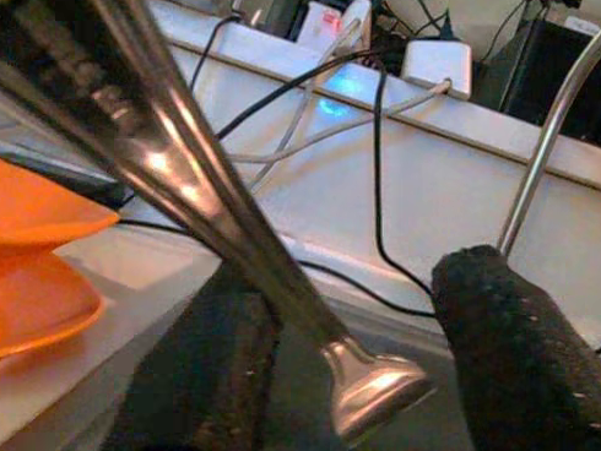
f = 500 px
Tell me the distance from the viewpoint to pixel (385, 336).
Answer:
456 millimetres
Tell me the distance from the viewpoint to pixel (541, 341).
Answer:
67 millimetres
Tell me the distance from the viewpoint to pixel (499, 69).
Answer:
647 millimetres
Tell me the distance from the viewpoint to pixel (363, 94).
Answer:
504 millimetres
